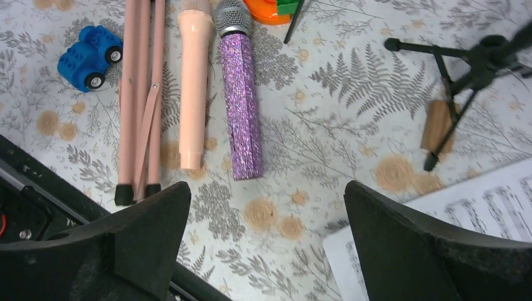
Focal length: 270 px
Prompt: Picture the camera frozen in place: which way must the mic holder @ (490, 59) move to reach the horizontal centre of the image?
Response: Left

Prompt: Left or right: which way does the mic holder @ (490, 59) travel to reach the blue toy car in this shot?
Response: Left

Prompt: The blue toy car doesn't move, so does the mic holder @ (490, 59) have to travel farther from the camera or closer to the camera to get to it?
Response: Farther

